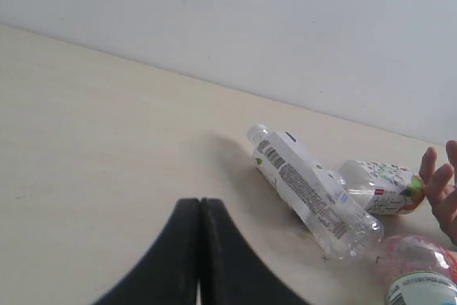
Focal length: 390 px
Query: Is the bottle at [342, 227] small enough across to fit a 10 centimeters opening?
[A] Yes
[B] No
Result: [A]
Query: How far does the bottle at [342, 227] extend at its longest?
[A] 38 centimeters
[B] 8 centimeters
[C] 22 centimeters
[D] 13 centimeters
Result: [C]
